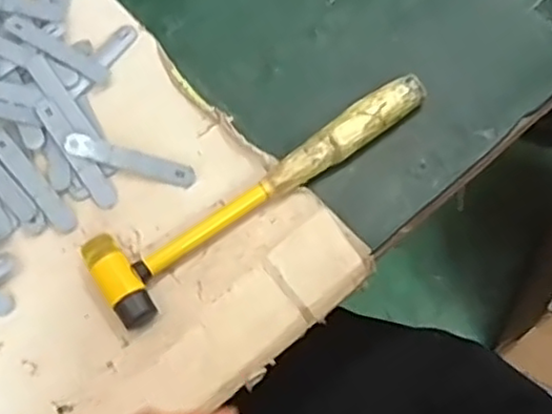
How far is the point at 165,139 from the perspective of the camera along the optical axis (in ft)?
1.627

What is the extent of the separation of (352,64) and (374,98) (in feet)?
0.163

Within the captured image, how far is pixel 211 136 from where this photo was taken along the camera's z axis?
49.2cm

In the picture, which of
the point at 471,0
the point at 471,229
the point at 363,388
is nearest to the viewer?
the point at 471,0

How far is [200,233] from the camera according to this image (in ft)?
1.517

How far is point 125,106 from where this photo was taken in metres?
0.508

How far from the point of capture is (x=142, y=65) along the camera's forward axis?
52.0cm

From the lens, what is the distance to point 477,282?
1228 millimetres

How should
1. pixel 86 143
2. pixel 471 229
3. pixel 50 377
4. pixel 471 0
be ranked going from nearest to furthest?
pixel 50 377 < pixel 86 143 < pixel 471 0 < pixel 471 229

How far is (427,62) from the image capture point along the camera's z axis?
20.39 inches

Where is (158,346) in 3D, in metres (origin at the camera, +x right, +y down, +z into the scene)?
(-0.075, 0.089, 0.431)

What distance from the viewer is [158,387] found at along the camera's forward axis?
420 mm

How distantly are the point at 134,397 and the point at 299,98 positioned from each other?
24.5cm

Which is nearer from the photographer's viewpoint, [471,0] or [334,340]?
[471,0]

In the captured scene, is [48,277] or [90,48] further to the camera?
[90,48]

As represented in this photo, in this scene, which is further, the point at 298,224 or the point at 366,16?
the point at 366,16

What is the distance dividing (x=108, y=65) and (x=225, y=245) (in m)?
0.175

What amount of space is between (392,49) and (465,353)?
27.6cm

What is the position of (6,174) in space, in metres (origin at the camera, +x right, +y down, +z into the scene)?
(-0.190, -0.023, 0.472)

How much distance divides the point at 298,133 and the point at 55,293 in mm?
204

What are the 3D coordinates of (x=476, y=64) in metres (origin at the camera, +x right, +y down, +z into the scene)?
(0.153, -0.109, 0.520)

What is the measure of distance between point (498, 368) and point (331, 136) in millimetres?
275

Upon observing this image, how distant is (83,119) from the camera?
1.604 ft
